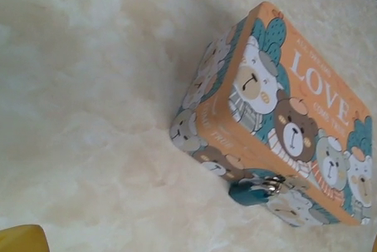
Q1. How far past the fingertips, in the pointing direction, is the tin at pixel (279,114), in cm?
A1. 15cm along the approach axis.

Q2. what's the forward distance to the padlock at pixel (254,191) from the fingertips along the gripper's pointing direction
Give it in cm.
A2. I'd say 15cm.

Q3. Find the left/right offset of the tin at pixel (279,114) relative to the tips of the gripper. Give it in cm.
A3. It comes to 5cm to the right.

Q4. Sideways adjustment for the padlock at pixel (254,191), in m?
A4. Looks like 0.04m to the right.

